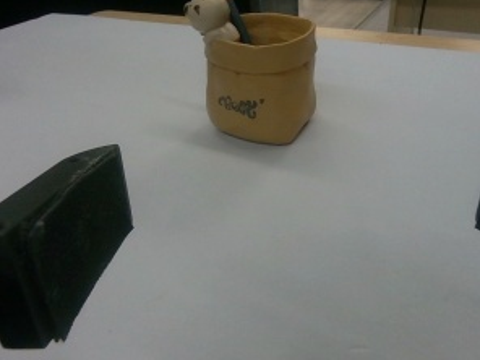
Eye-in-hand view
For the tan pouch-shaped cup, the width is 7.6 cm.
